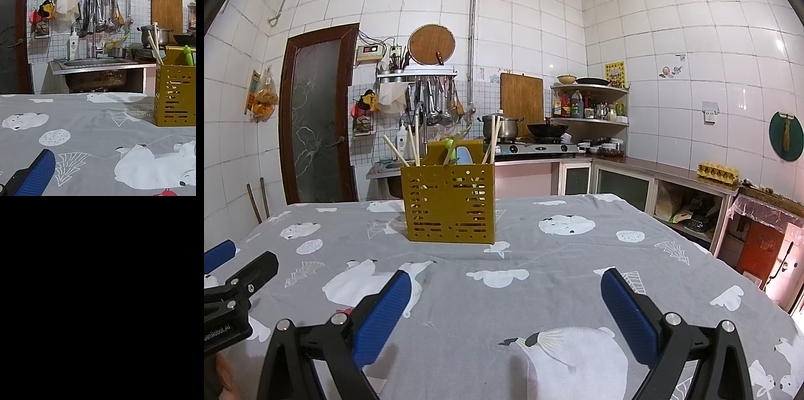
How far away does the grey tablecloth near 100,136 sit from the point where this was shot in millimeters? 343 millimeters.
Is the yellow slotted utensil holder near 190,97 out past 700 millimeters from the camera? Return a boolean. False
How far away does the surface at 83,63 sit from the point where this was shot in millimeters? About 1386 millimeters.
How far is the green-handled utensil near 187,55 from me, looking through this camera in millimeters? Roughly 369 millimeters from the viewpoint.
